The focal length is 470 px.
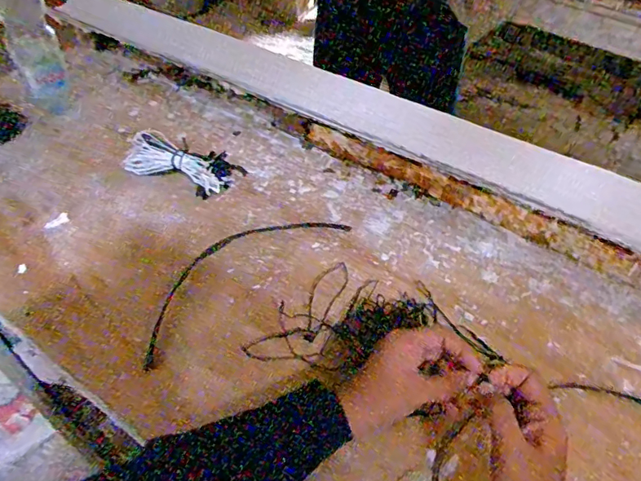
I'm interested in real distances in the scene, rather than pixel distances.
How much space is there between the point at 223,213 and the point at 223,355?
204 millimetres

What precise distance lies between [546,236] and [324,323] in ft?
0.982

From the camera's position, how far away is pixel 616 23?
3.935 ft

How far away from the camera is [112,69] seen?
0.818m

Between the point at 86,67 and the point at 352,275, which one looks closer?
the point at 352,275

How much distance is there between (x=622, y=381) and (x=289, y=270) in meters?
0.366

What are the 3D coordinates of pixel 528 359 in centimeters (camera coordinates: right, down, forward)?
(21.6, 12.4, 49.5)

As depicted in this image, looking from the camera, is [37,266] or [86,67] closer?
[37,266]

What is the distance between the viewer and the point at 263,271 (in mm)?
557

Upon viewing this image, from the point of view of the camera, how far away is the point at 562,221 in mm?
572

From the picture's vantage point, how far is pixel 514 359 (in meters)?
0.495

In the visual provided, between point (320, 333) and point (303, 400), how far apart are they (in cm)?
7.3

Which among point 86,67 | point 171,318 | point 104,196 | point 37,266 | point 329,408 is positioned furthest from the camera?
point 86,67

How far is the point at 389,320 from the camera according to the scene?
0.508 m

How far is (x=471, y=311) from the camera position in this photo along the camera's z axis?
534 mm

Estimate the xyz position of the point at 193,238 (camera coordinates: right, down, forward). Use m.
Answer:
(-0.156, -0.003, 0.585)

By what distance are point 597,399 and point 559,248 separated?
0.189 metres

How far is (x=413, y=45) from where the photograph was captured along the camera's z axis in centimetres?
94.8

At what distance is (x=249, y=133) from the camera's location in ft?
2.422

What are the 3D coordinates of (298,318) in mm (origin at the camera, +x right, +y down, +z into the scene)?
(-23, 84, 512)

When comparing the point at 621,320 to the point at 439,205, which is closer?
the point at 621,320

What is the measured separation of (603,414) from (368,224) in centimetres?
32.6

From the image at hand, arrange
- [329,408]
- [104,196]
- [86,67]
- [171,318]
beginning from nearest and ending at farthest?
1. [329,408]
2. [171,318]
3. [104,196]
4. [86,67]
